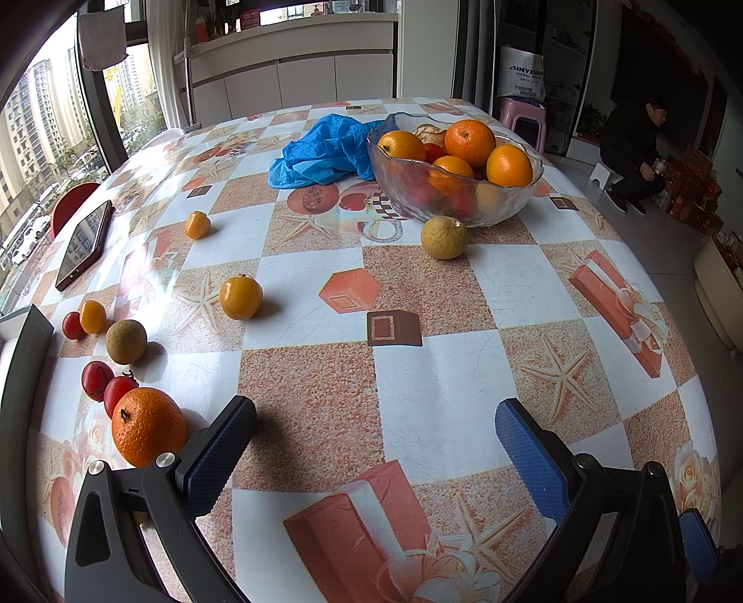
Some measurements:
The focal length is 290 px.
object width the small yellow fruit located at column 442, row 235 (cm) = 2.7
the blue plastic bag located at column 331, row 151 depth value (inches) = 8.3
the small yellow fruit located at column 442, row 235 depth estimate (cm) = 15.3
